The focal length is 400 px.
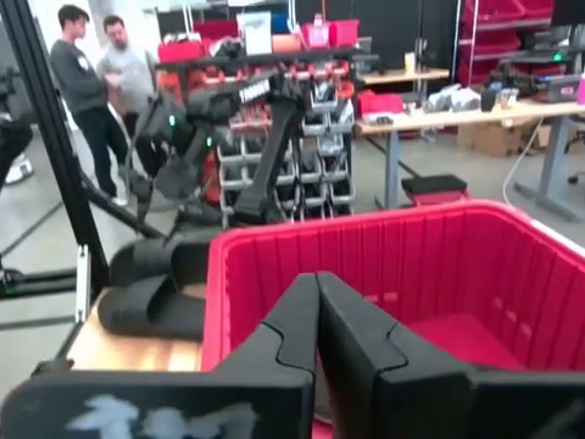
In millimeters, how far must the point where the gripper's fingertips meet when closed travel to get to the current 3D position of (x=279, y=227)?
468

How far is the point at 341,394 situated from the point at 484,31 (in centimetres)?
482.3

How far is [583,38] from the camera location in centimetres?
374.7

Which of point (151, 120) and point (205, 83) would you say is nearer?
point (151, 120)

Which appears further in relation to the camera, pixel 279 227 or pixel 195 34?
pixel 195 34

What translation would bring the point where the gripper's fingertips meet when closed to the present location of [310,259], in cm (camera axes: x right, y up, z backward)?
(2.0, -4.0, -47.9)

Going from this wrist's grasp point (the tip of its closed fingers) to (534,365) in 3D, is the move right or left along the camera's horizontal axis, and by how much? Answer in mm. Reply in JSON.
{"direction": "right", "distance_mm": 323}

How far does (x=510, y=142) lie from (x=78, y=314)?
3.916 meters

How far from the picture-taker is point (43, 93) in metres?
0.663

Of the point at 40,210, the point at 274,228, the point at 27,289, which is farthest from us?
the point at 40,210

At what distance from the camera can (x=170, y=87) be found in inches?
101.16

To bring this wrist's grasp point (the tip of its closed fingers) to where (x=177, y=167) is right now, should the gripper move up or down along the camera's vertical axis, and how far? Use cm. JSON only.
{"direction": "up", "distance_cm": 10.2}

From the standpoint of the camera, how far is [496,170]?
3.660m

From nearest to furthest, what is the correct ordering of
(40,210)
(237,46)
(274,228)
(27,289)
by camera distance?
(274,228), (27,289), (237,46), (40,210)

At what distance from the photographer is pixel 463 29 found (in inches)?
161.49

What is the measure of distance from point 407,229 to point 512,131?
3.655m

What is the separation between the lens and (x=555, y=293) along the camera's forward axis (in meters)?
0.496

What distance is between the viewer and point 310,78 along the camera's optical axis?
2195mm

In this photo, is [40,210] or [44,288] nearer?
[44,288]

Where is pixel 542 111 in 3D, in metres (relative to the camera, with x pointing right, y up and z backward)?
(1.451, 0.626, -2.331)

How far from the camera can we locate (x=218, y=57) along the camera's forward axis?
2193 mm

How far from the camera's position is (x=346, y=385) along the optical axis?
0.075m

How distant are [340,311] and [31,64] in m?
0.777

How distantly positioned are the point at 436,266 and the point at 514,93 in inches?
90.53

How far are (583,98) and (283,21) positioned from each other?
72.73 inches

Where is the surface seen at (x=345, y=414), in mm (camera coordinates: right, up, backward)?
(10, -38, -76)

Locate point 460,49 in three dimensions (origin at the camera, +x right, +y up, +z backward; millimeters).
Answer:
(1752, 1782, -4184)
